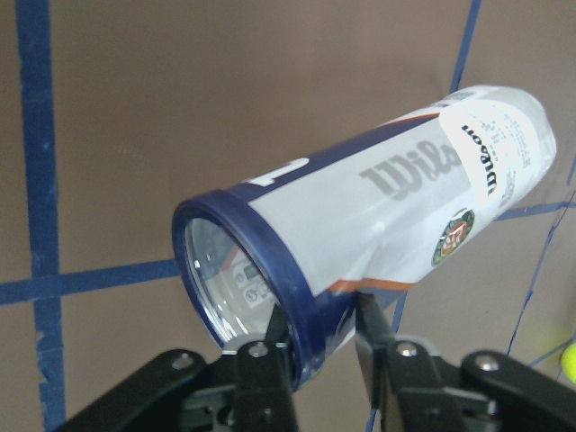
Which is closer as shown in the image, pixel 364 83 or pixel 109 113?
pixel 109 113

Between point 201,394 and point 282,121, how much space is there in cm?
14.2

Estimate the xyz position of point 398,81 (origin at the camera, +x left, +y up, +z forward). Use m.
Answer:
(-0.061, 0.079, 0.249)

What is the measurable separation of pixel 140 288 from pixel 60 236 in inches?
1.74

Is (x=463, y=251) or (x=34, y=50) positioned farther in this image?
(x=463, y=251)

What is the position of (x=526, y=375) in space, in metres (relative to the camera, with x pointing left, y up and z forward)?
(-0.055, -0.038, 0.099)

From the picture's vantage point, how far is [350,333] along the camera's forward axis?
15.3cm

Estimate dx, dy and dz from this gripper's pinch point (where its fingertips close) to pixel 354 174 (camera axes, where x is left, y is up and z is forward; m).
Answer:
(-0.011, 0.054, 0.000)

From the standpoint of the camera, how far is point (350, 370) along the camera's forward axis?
32.5 cm

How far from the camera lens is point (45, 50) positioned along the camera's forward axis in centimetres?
14.5

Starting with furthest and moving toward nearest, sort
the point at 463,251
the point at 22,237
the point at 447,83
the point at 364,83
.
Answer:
1. the point at 463,251
2. the point at 447,83
3. the point at 364,83
4. the point at 22,237

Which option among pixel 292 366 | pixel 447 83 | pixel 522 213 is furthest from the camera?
pixel 522 213

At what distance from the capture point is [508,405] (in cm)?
9.7

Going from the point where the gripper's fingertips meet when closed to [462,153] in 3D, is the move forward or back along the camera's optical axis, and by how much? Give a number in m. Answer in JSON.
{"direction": "forward", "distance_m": 0.026}

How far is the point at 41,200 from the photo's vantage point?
0.526ft

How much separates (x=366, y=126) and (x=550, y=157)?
0.10 metres

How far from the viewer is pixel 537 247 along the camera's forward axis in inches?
17.95

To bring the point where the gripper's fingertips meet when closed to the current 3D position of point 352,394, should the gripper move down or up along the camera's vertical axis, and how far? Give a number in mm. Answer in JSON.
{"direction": "down", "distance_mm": 106}

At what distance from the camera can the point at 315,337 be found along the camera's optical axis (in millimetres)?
132

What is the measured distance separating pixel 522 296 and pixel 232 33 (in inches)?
17.58

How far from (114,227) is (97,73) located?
0.06 meters

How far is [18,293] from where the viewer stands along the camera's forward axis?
0.548 ft

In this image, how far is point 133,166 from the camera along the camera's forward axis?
176 millimetres

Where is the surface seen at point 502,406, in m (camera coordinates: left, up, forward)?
(-0.048, -0.045, 0.098)

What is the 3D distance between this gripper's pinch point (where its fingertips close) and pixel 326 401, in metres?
0.19

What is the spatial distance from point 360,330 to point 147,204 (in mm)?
108

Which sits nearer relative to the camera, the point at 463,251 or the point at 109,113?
the point at 109,113
